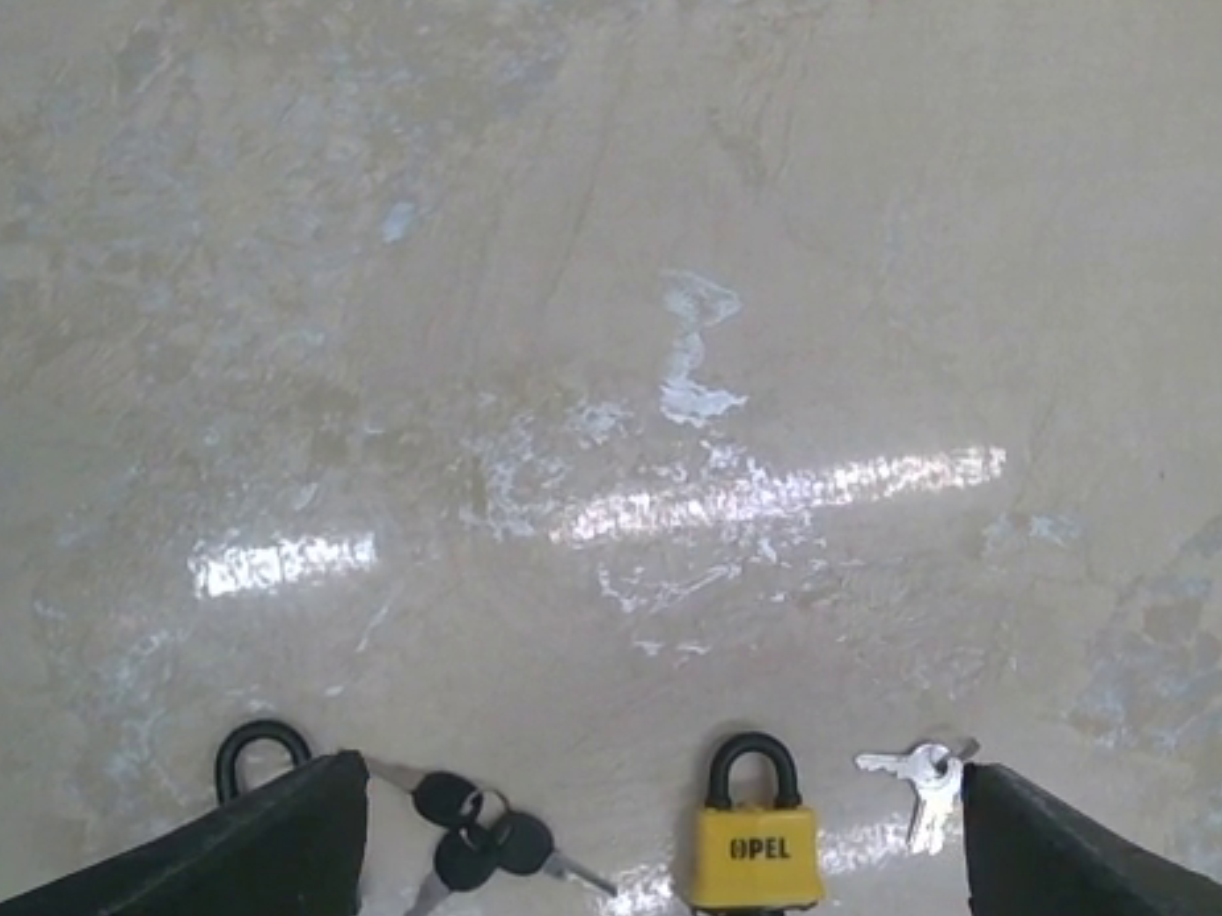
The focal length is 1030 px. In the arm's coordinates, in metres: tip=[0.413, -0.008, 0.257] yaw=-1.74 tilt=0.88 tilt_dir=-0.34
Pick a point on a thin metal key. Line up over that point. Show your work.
Thin metal key: pixel (930, 769)
Where the gripper would land: (555, 684)
Offset right in the picture ≈ 0.150 m
Offset up in the picture ≈ -0.036 m
Picture right, in the arm's axes = (cos(yaw), sin(yaw)) = (cos(-1.74), sin(-1.74)) = (-0.168, -0.986)
Picture up, in the arm's axes = (-sin(yaw), cos(yaw)) = (0.986, -0.168)
Move = offset right × picture right + offset up × picture up = 0.150 × (-0.168, -0.986) + (-0.036) × (0.986, -0.168) = (-0.061, -0.142) m
New position = tip + move = (0.413, -0.008) + (-0.061, -0.142) = (0.352, -0.150) m
Distance to move = √((-0.061)² + (-0.142)²) = 0.155 m
Lined up before the move (within 0.02 m)? 0.155 ≥ 0.02, so no
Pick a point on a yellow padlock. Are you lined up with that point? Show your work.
Yellow padlock: pixel (756, 851)
Where the gripper would land: (555, 684)
Offset right in the picture ≈ 0.071 m
Offset up in the picture ≈ -0.061 m
Picture right, in the arm's axes = (cos(yaw), sin(yaw)) = (cos(-1.74), sin(-1.74)) = (-0.168, -0.986)
Picture up, in the arm's axes = (-sin(yaw), cos(yaw)) = (0.986, -0.168)
Move = offset right × picture right + offset up × picture up = 0.071 × (-0.168, -0.986) + (-0.061) × (0.986, -0.168) = (-0.072, -0.060) m
New position = tip + move = (0.413, -0.008) + (-0.072, -0.060) = (0.341, -0.068) m
Distance to move = √((-0.072)² + (-0.060)²) = 0.094 m
Lined up (within 0.02 m)? 0.094 ≥ 0.02, so no
